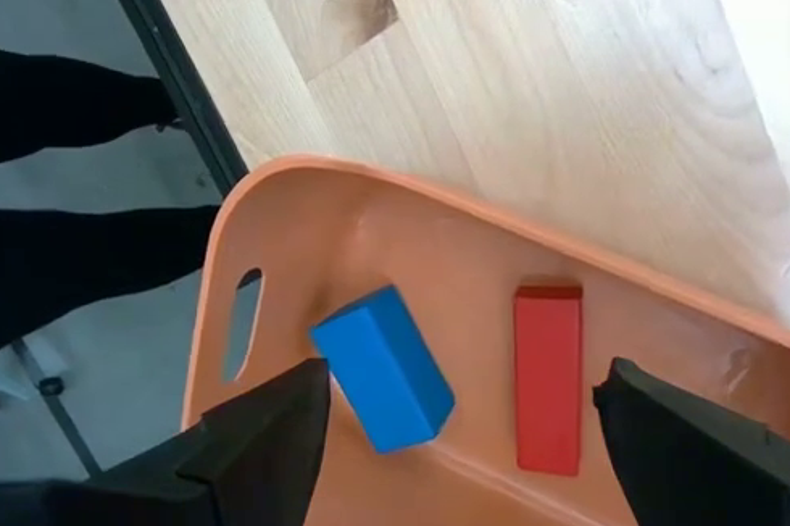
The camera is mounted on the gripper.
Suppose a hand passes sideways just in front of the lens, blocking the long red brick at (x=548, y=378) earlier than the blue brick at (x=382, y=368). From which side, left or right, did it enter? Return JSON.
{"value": "right"}

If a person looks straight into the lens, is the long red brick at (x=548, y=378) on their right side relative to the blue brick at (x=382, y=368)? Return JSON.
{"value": "no"}

